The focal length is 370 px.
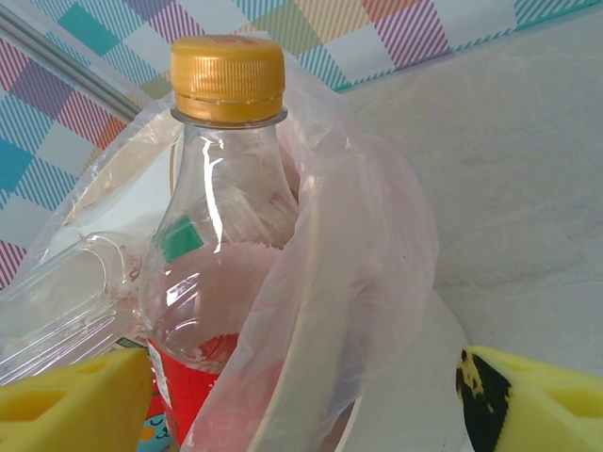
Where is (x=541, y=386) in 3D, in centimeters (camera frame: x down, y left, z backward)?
(2.9, -4.5, -6.8)

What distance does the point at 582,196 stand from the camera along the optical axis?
352 millimetres

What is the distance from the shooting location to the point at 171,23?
2.067 feet

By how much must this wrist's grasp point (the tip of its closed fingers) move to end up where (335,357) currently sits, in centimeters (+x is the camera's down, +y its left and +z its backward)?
(0.3, -1.0, -1.5)

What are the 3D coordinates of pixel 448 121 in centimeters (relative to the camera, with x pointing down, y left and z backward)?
(-13.9, -19.9, -48.2)

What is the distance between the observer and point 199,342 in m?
0.12

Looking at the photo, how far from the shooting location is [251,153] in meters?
0.11

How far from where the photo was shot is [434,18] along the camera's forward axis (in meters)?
0.52

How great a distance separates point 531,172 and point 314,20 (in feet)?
1.26

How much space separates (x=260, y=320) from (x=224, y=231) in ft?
0.11

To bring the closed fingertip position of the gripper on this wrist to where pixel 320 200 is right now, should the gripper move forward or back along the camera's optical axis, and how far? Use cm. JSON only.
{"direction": "forward", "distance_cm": 2.0}

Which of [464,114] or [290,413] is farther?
[464,114]

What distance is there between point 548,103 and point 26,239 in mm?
871

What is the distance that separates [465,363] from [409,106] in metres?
0.51

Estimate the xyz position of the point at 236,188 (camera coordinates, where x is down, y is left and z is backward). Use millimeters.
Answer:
(-12, 19, -117)

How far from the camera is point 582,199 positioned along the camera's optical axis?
0.35 metres

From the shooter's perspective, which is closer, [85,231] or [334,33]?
[85,231]

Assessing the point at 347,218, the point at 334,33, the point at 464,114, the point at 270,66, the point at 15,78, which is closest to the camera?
the point at 270,66

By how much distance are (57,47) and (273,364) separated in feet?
2.94

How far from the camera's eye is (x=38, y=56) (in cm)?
73.6

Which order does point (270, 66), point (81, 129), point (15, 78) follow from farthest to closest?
point (81, 129)
point (15, 78)
point (270, 66)

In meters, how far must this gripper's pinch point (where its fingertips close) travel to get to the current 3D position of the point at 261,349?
0.02

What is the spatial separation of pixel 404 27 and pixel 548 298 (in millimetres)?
420

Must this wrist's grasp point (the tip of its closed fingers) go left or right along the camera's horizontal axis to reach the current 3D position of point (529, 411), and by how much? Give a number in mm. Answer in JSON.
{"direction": "right", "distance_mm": 39}

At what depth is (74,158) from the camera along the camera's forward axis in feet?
2.57

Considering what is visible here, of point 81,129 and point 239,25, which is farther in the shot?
point 81,129

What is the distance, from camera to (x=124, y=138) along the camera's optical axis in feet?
0.91
